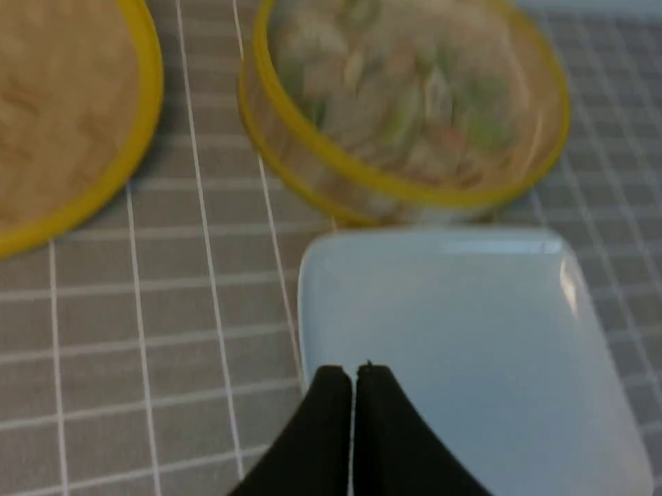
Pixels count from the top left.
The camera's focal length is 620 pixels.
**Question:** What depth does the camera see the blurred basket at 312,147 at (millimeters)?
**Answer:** about 412 millimeters

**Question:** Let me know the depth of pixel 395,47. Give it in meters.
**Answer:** about 0.514 meters

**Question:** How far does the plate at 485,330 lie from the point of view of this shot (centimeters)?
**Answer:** about 45.8 centimeters

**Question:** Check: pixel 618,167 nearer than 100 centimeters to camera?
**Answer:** yes

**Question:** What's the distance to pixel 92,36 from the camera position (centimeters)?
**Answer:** about 42.4 centimeters

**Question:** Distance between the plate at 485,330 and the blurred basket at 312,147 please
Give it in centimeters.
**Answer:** about 18.5 centimeters

